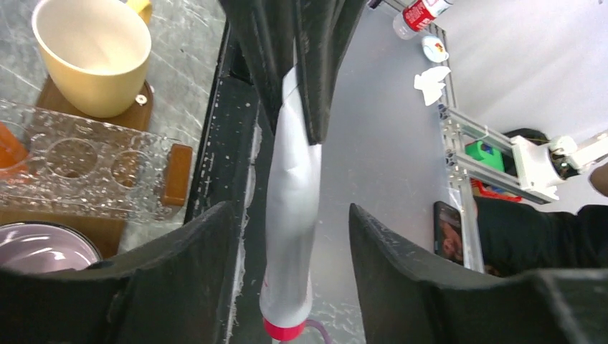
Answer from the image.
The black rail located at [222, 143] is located 29.6 cm from the end effector's fingertips.
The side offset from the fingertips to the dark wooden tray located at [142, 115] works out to 18.0 cm left.
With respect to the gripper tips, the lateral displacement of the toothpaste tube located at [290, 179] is 0.2 cm right.
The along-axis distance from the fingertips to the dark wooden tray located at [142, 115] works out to 19.2 cm.
